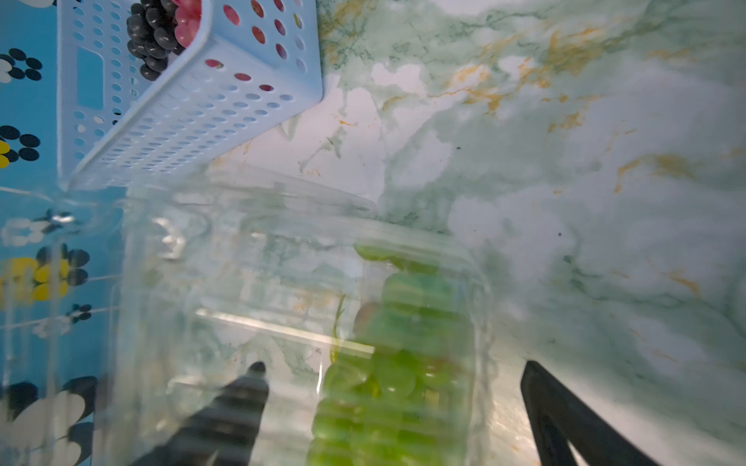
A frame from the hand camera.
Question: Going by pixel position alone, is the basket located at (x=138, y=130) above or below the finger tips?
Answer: In the picture, the basket located at (x=138, y=130) is above the finger tips.

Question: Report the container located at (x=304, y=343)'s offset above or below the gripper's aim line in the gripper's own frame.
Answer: The gripper should go 2.8in down.

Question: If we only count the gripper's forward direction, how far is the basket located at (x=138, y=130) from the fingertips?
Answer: Estimated 5.7in.

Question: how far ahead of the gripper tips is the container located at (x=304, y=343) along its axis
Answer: Looks like 3.0in.

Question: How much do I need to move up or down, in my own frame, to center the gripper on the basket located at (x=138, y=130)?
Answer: About 2.4in up.

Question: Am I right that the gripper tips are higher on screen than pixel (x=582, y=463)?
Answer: Yes.

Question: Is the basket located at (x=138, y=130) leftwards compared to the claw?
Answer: yes

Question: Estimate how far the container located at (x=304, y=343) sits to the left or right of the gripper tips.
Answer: Around 2.5in to the left.

